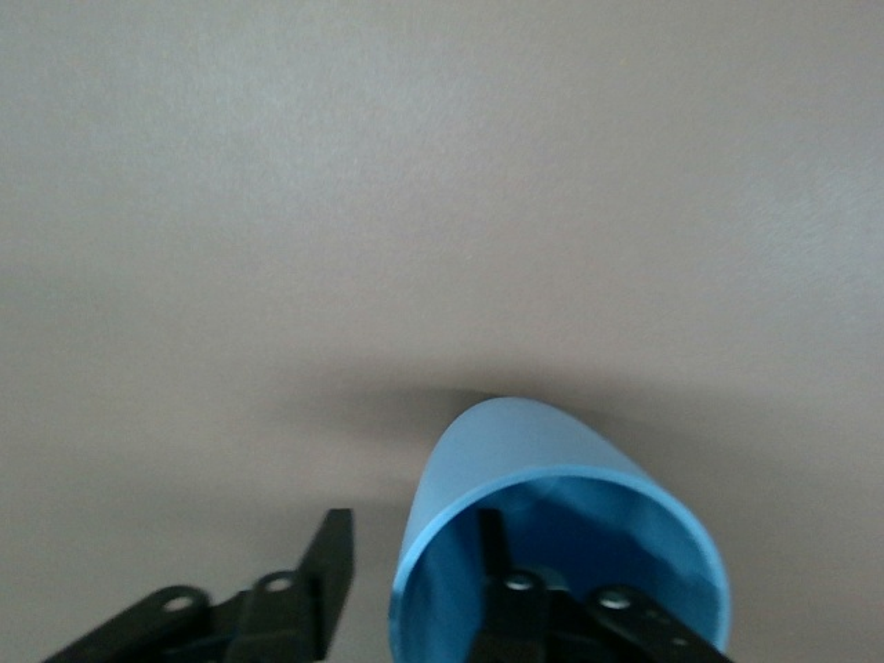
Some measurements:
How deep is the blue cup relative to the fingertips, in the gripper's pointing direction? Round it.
0.03 metres.
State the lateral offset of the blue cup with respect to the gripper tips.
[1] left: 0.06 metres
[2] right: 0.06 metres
2
